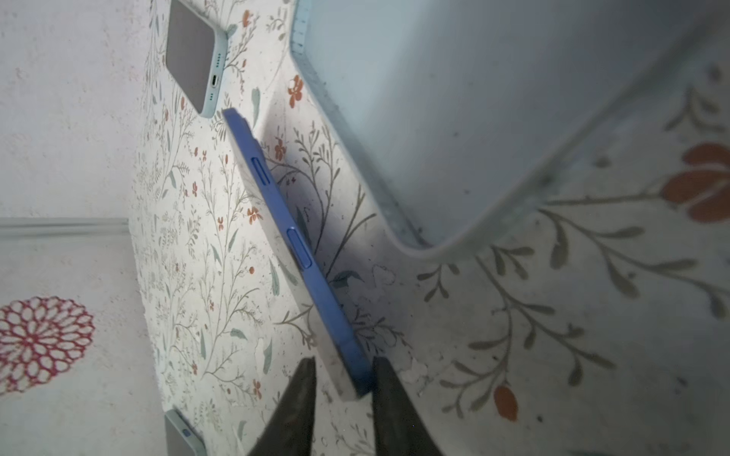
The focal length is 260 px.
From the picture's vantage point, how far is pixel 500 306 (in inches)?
3.42

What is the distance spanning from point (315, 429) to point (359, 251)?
112 millimetres

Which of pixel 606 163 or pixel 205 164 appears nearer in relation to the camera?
pixel 606 163

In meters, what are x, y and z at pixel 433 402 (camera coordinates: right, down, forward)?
(0.037, 0.068, 0.105)

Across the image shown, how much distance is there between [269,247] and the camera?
0.19 m

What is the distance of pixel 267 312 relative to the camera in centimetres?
19.2

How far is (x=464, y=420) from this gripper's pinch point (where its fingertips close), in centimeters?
5.0

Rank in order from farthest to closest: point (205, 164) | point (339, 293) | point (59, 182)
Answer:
point (59, 182) > point (205, 164) > point (339, 293)

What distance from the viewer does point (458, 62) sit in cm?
9.2

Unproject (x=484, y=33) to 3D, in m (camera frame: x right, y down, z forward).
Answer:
(0.048, -0.061, 0.087)

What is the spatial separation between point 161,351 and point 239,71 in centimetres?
45.4

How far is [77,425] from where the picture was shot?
17.17 inches

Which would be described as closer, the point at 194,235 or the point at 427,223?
the point at 427,223

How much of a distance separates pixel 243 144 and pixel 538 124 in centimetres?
11.6

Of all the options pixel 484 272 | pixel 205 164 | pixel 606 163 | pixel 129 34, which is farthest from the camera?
pixel 129 34

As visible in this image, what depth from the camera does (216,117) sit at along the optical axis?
0.801 ft

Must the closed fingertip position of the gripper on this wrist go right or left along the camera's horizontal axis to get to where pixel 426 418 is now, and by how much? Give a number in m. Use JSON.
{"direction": "right", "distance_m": 0.036}

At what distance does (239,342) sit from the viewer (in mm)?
228

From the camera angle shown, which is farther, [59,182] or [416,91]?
[59,182]

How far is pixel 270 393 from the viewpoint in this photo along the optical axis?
0.19 metres

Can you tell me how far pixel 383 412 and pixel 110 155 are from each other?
0.74m

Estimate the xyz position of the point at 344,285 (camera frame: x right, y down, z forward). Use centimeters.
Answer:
(0.0, 3.0, 13.7)

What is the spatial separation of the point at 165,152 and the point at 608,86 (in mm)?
452

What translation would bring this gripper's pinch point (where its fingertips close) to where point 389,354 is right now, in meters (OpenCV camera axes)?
(0.022, 0.005, 0.025)

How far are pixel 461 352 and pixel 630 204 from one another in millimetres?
65

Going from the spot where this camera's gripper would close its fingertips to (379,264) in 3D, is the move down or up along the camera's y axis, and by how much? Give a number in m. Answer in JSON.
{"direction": "up", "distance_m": 0.034}

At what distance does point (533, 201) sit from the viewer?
79mm
